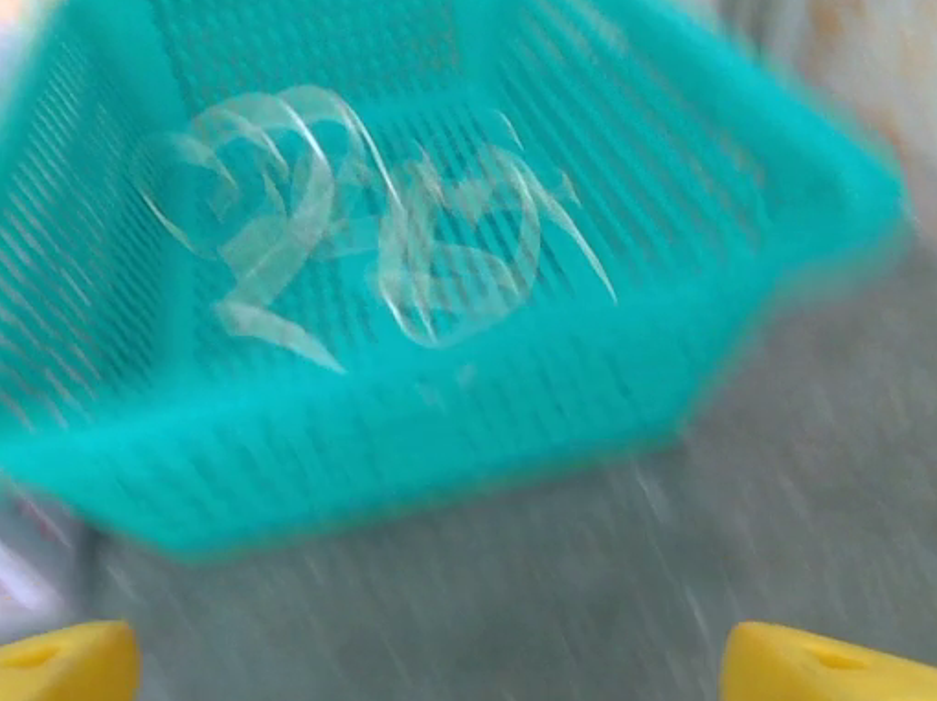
Which way is the teal basket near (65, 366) from the gripper, left or right?
A. left
B. right
A
Along the gripper's pointing direction, would the teal basket lie beyond a 290mm advance?
A. No
B. Yes
A
